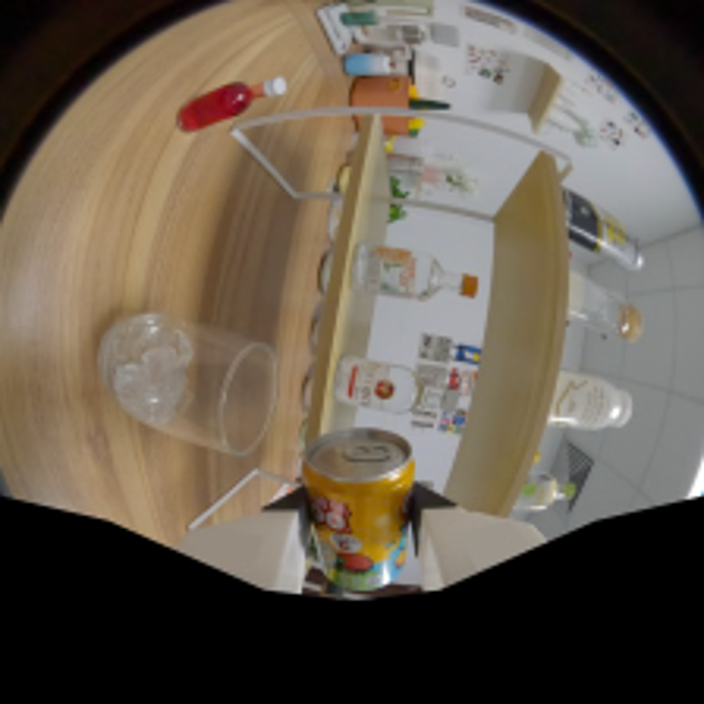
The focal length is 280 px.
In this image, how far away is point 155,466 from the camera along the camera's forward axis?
8.05 inches

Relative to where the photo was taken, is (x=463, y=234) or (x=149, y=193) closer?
(x=149, y=193)

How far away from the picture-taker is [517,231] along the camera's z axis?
244 mm

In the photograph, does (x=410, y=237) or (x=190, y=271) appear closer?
(x=190, y=271)

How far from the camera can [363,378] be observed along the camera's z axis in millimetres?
204

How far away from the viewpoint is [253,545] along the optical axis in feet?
0.226

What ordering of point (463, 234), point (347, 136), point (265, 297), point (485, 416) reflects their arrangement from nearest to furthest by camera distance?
point (485, 416), point (265, 297), point (347, 136), point (463, 234)

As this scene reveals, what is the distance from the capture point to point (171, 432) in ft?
0.406

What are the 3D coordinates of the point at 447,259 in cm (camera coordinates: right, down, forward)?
(71.1, -70.6, 187.5)

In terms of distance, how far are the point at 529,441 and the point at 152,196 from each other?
35.3 centimetres

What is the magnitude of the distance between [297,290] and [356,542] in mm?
459

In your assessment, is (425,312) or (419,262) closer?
(419,262)

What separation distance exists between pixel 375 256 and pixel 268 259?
0.235m

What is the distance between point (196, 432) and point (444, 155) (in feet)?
5.044

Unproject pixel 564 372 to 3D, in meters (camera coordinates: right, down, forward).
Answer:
(0.181, 0.016, 0.182)

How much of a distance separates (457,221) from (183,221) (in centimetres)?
210.3

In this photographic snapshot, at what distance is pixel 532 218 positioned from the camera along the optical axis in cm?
19.8

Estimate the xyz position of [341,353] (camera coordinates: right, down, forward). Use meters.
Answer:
(-0.009, 0.000, 0.219)

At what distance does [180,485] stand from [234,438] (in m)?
0.194

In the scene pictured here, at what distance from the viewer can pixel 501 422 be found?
0.772 feet

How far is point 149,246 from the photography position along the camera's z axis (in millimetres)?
165

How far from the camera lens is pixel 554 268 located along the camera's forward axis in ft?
0.531

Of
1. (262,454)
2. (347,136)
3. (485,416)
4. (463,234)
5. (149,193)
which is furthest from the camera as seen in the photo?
(463,234)
